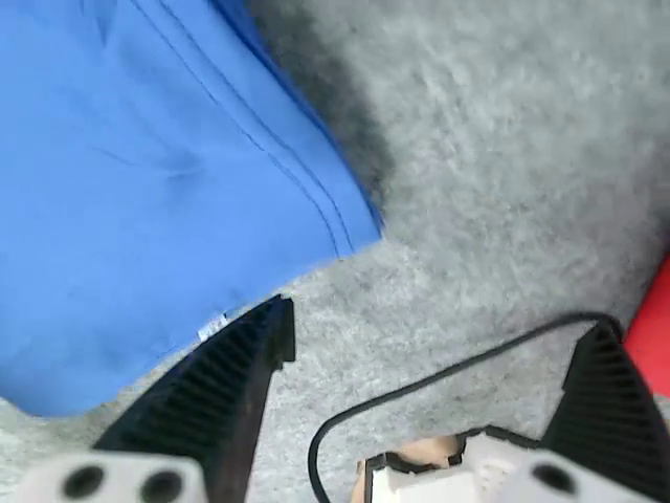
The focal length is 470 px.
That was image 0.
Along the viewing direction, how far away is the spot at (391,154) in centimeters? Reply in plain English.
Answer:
The spot at (391,154) sits about 15.9 cm away.
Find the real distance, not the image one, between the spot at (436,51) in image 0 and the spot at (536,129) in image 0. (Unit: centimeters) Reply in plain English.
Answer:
My estimate is 4.2 cm.
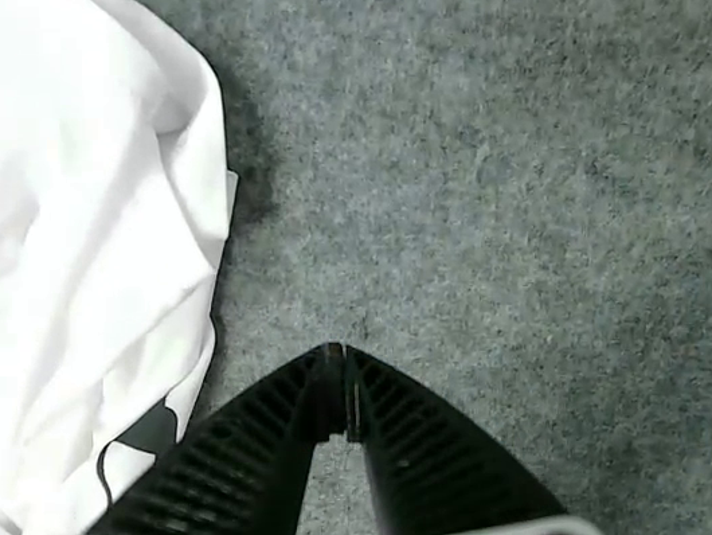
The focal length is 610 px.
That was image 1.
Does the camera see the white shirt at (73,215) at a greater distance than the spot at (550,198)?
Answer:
no
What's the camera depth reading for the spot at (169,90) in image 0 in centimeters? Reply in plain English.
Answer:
The camera is 14.6 cm from the spot at (169,90) in image 0.
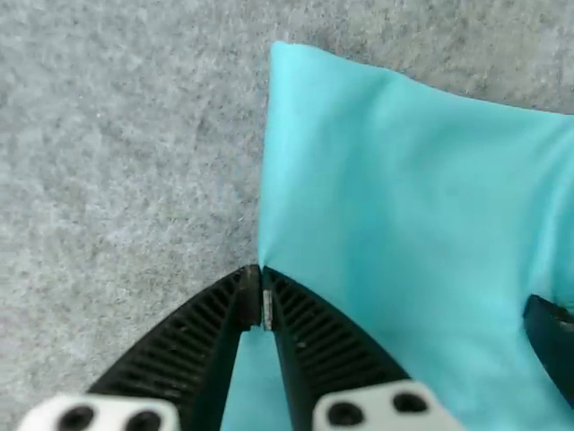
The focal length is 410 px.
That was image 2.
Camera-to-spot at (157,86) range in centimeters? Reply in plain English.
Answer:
16.3 cm or so.
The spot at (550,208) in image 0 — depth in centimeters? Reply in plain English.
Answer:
16.9 cm from the camera.
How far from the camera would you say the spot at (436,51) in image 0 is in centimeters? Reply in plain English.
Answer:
It's roughly 14.1 cm from the lens.
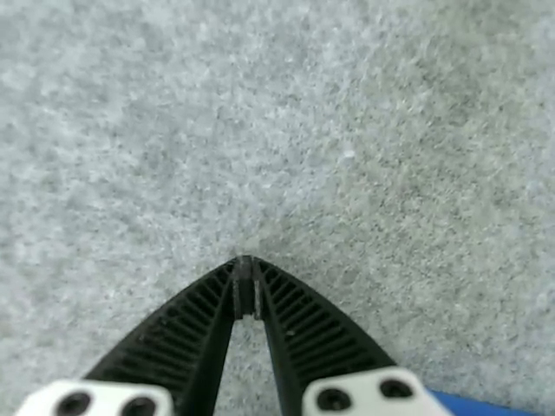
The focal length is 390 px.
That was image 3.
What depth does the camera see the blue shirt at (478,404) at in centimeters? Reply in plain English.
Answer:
Its depth is about 14.6 cm.
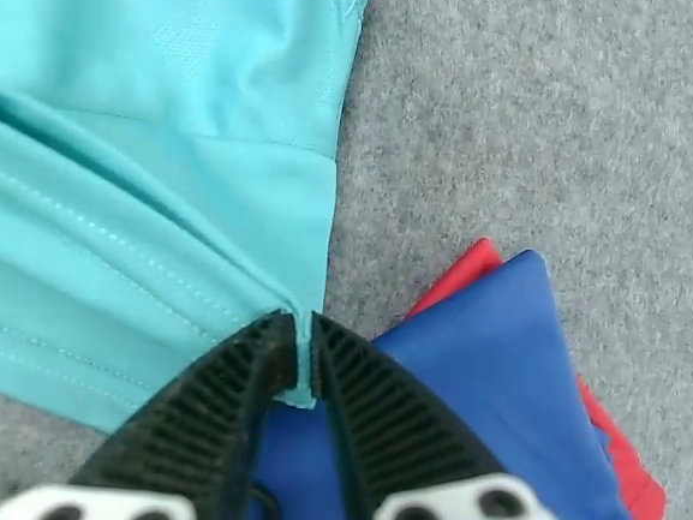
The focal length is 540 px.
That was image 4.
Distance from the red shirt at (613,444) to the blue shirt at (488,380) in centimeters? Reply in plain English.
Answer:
roughly 9.0 cm
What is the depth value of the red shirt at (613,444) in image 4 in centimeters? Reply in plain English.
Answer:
It's about 24.7 cm away.
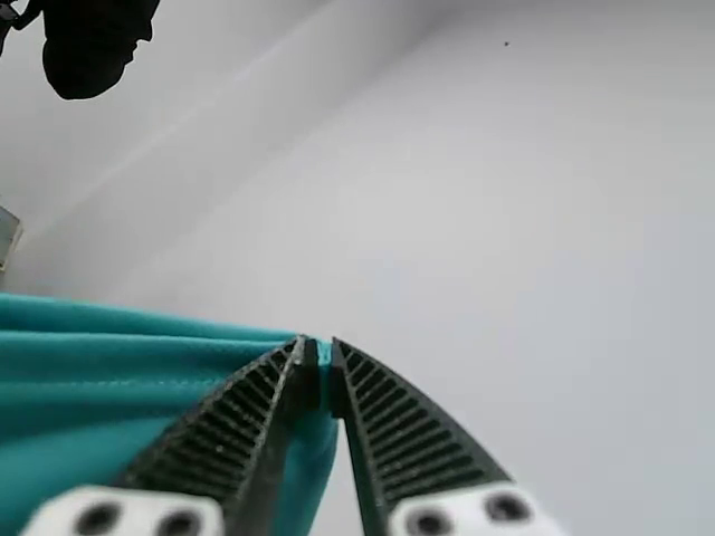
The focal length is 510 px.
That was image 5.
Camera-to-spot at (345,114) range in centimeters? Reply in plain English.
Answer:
That's 76.5 cm.
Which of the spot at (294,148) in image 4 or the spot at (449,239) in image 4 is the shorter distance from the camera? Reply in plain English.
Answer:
Going with the spot at (294,148) in image 4.
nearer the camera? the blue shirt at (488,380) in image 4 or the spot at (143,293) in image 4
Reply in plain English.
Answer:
It's the spot at (143,293) in image 4.
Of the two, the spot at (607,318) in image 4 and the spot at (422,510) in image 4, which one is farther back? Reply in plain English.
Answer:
The spot at (607,318) in image 4 is further.
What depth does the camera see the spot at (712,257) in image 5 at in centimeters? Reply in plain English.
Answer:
35.0 cm, roughly.
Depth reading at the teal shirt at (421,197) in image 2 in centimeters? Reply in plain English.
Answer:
About 15.4 cm from the camera.
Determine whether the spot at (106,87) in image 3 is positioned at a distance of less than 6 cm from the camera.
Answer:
no
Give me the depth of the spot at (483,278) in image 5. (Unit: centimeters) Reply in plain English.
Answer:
About 44.5 cm from the camera.
